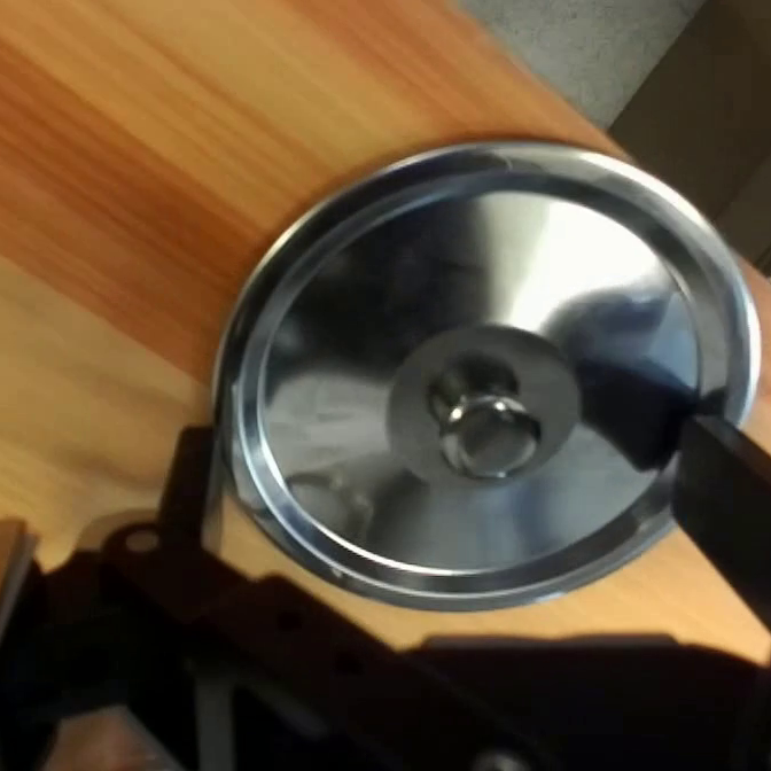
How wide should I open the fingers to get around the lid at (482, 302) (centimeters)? Around 10.2 cm
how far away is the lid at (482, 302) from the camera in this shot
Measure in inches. Around 5.9 in
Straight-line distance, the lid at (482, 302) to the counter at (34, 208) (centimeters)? Around 8.0 cm
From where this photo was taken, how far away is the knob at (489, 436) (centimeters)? Around 15.5 cm
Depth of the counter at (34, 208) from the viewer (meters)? Around 0.145 m
